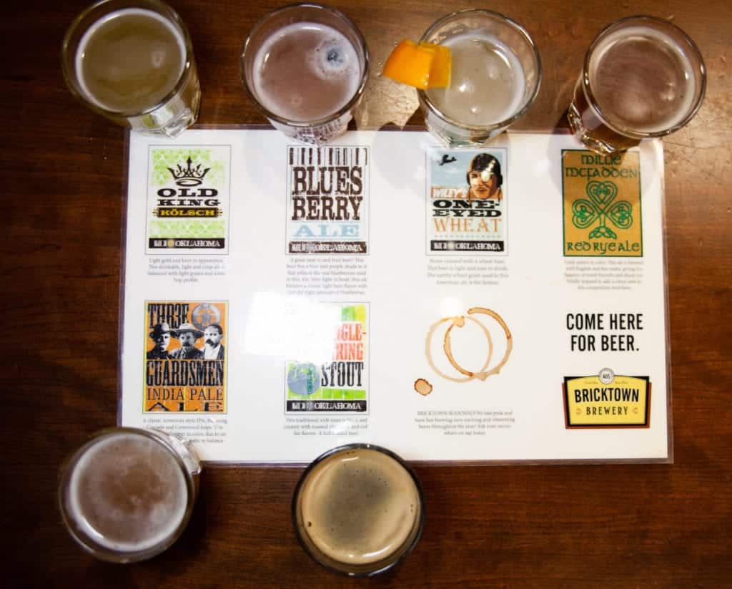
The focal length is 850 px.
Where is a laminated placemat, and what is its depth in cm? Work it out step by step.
Pixel: (395, 299)
Endpoints: (123, 285), (663, 312)
Size in the image = sqrt((663 - 123)^2 + (312 - 285)^2) = 541 px
Physical size ≈ 31.2 cm
Depth = focal length * physical size / size in the image = 850 * 31.2 / 541 = 49.0 cm
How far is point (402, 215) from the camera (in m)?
0.490
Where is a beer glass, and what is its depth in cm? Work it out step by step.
Pixel: (129, 493)
Endpoints: (68, 529), (193, 452)
Size in the image = sqrt((193 - 68)^2 + (529 - 452)^2) = 147 px
Physical size ≈ 8.1 cm
Depth = focal length * physical size / size in the image = 850 * 8.1 / 147 = 46.8 cm
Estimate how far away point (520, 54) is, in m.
0.477
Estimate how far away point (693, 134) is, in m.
0.500
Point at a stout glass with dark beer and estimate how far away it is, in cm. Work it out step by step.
Pixel: (358, 509)
Endpoints: (297, 533), (419, 487)
Size in the image = sqrt((419 - 297)^2 + (533 - 487)^2) = 130 px
Physical size ≈ 7.3 cm
Depth = focal length * physical size / size in the image = 850 * 7.3 / 130 = 47.7 cm
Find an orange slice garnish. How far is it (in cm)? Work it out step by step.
Pixel: (419, 64)
Endpoints: (387, 61), (451, 67)
Size in the image = sqrt((451 - 387)^2 + (67 - 61)^2) = 64 px
Physical size ≈ 3.5 cm
Depth = focal length * physical size / size in the image = 850 * 3.5 / 64 = 46.5 cm
